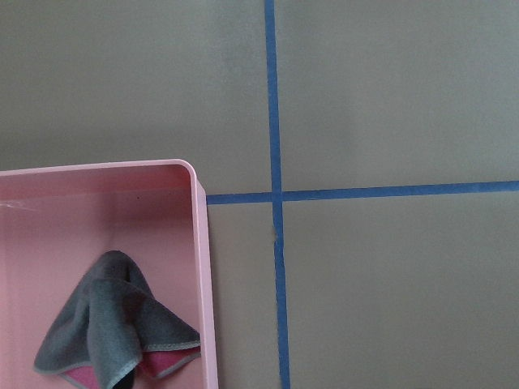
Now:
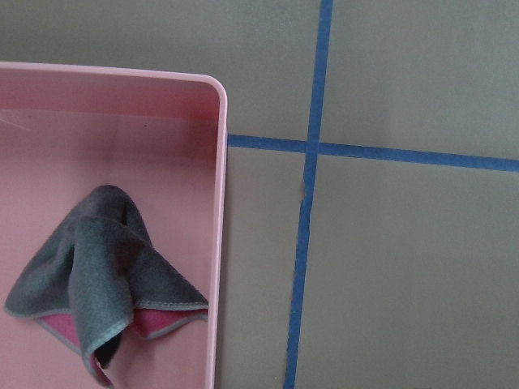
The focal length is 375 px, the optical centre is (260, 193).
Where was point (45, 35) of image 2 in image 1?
[50, 136]
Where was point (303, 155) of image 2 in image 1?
[270, 203]
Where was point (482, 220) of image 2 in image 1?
[428, 237]
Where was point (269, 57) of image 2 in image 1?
[232, 129]
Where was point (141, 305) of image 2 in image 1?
[149, 349]
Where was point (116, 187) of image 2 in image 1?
[119, 251]
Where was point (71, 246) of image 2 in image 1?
[87, 305]
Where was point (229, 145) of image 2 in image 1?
[209, 204]
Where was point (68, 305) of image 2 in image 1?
[88, 356]
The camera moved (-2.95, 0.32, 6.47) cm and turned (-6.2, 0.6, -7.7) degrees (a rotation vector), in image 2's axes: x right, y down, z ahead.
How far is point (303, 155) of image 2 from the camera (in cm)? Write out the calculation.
Match in image 1: (270, 203)
Lens distortion: small
Corrected for the turn = (270, 203) rotated by (6.2, -0.6, 7.7) degrees = (267, 163)
Parallax in x = 267 - 303 = -36 px
Pixels from centre = 267 - 260 = 7 px
Depth = (focal length * move right - pixels from centre * move ahead) / parallax = (375 * (-2.95) - 7 * 6.47) / (-36) = (-1106.25 - 45.29) / (-36) = -1151.54 / (-36) = 32.0 cm
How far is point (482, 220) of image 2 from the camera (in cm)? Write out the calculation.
Match in image 1: (428, 237)
Lens distortion: small
Corrected for the turn = (428, 237) rotated by (6.2, -0.6, 7.7) degrees = (417, 218)
Parallax in x = 417 - 482 = -65 px
Pixels from centre = 417 - 260 = 157 px
Depth = (focal length * move right - pixels from centre * move ahead) / parallax = (375 * (-2.95) - 157 * 6.47) / (-65) = (-1106.25 - 1015.79) / (-65) = -2122.04 / (-65) = 32.6 cm
